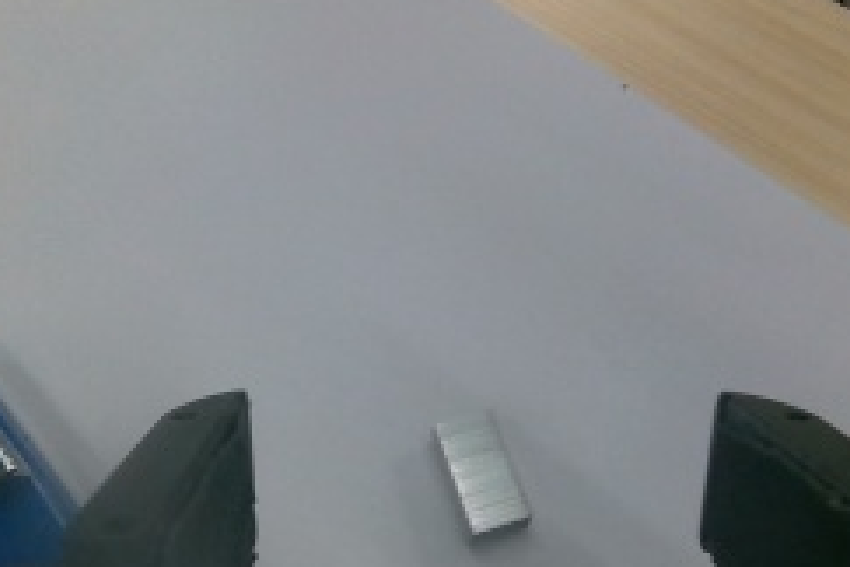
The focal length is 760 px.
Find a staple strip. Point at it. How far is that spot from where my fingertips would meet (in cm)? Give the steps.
Where the fingertips would meet: at (471, 438), depth ≈ 11.2 cm
Staple strip: at (480, 474), depth ≈ 14.9 cm
Ahead = object depth - fingertip depth = 14.9 - 11.2 = 3.7 cm
Right of the fingertips ≈ 0.5 cm
Down from the fingertips ≈ 0.9 cm
Distance = √(ahead² + right² + down²) = √(3.7² + 0.5² + 0.9²) = 3.8 cm
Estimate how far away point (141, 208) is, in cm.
18.8
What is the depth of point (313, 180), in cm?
19.1
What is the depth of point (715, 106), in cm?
22.9
